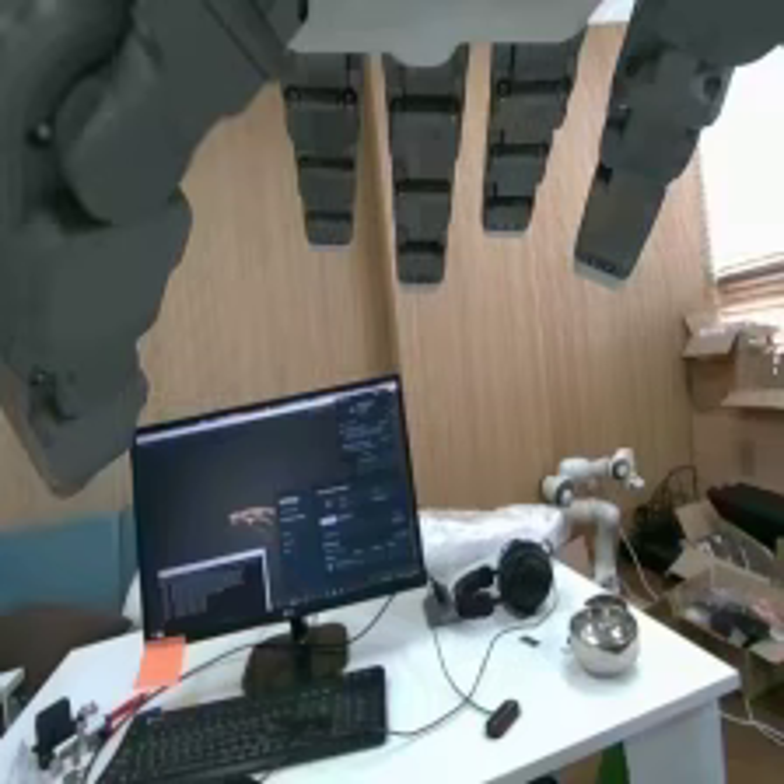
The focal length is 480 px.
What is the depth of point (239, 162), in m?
2.522
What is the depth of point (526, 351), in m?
2.680
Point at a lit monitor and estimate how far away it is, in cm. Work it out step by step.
Pixel: (281, 516)
Endpoints: (137, 531), (415, 494)
Size in pixels = sqrt((415 - 137)^2 + (531 - 494)^2) = 280 px
Actual size ≈ 53.3 cm
Distance from the camera = focal length * actual size / size in pixels = 480 * 53.3 / 280 = 91.4 cm
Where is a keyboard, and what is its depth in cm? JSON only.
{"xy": [246, 726], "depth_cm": 76.6}
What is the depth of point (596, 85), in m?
2.948
